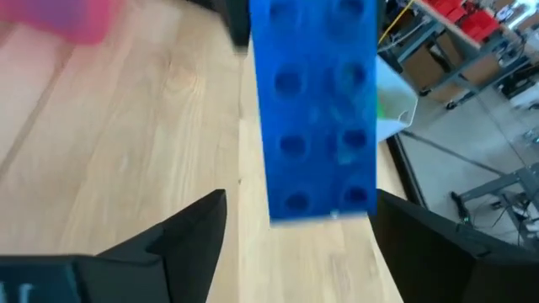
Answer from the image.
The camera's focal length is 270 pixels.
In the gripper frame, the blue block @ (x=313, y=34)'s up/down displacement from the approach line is 5.9 cm up.
